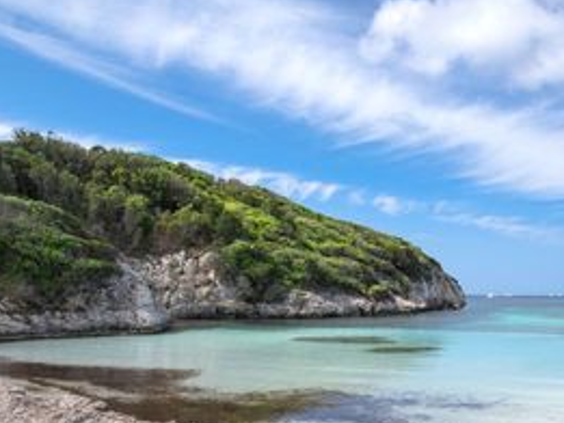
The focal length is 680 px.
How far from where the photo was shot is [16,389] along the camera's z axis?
17470 millimetres

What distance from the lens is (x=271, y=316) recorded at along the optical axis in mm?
66152

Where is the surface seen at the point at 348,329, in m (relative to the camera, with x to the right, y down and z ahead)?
(5.33, 9.29, 52.40)

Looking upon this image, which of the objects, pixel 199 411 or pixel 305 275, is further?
pixel 305 275

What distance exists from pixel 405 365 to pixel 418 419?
38.0 ft

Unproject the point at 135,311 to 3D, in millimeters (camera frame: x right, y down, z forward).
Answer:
(-9411, 6687, 45632)

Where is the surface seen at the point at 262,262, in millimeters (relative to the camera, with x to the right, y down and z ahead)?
(-1725, 5208, 68313)

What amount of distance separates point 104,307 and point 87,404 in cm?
2985

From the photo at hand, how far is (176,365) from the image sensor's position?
26.4 m

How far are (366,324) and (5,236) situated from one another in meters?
30.1

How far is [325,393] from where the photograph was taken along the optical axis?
778 inches

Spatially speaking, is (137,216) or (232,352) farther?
(137,216)

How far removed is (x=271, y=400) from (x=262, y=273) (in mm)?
48721

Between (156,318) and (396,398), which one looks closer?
(396,398)

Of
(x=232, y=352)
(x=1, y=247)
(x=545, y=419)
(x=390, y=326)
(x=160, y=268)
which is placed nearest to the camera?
(x=545, y=419)

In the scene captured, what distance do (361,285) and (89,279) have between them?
39.1 meters

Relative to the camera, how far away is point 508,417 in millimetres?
15919

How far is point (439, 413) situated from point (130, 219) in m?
54.9

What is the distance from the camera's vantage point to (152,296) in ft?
158

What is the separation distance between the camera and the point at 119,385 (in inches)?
828

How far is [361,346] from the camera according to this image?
121ft

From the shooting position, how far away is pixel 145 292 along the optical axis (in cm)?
4761

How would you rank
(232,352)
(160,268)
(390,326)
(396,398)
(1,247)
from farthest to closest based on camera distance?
(160,268) → (390,326) → (1,247) → (232,352) → (396,398)
